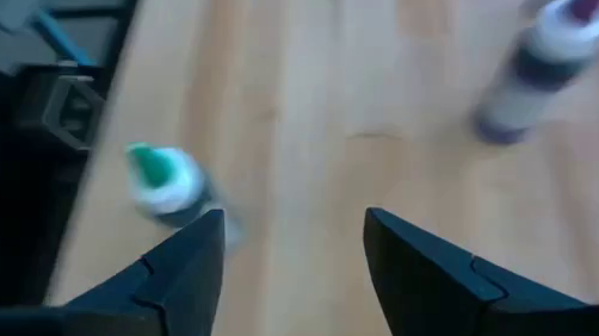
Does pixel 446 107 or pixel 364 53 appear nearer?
pixel 446 107

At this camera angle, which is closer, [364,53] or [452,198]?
[452,198]

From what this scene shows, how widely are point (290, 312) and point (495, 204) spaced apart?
5.65 inches

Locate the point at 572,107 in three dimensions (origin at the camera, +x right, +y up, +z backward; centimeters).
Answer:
(18.4, 4.1, -27.6)

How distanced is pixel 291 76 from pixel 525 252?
195 mm

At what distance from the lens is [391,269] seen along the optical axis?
93mm

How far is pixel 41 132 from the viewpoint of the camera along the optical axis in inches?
9.42

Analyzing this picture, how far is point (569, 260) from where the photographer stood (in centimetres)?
23.4

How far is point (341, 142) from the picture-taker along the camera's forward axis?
0.276 m

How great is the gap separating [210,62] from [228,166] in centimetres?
9.9

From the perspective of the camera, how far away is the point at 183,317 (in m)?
0.066

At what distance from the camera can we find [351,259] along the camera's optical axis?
24.1 centimetres

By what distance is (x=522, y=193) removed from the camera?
25.3 centimetres

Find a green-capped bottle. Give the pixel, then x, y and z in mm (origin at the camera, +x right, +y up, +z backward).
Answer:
[164, 181], at (-59, -6, -165)

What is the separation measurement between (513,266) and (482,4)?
21.0 centimetres

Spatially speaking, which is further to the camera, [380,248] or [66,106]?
[66,106]

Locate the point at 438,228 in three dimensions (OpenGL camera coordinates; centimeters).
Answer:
(8.5, -3.7, -24.6)

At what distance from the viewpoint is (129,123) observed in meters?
0.295
